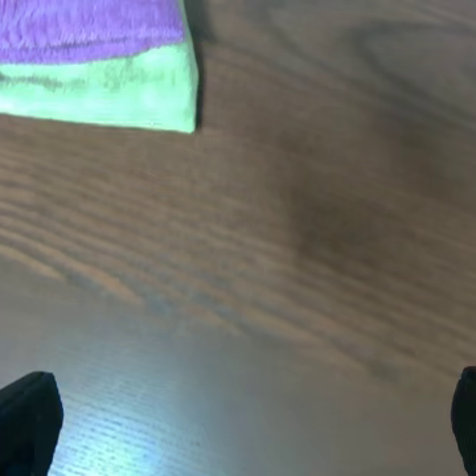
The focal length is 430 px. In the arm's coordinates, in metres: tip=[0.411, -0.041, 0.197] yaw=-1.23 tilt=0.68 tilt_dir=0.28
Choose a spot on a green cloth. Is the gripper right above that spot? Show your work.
Green cloth: pixel (132, 91)
Where the gripper would land: (232, 352)
Offset right in the image ≈ -0.073 m
Offset up in the image ≈ 0.177 m
Image right, in the arm's axes = (cos(yaw), sin(yaw)) = (cos(-1.23), sin(-1.23)) = (0.334, -0.942)
Image up, in the arm's axes = (-sin(yaw), cos(yaw)) = (0.942, 0.334)
Move = offset right × image right + offset up × image up = -0.073 × (0.334, -0.942) + 0.177 × (0.942, 0.334) = (0.142, 0.128) m
New position = tip + move = (0.411, -0.041) + (0.142, 0.128) = (0.553, 0.087) m
Distance to move = √(0.142² + 0.128²) = 0.191 m
Lined up (within 0.02 m)? 0.191 ≥ 0.02, so no
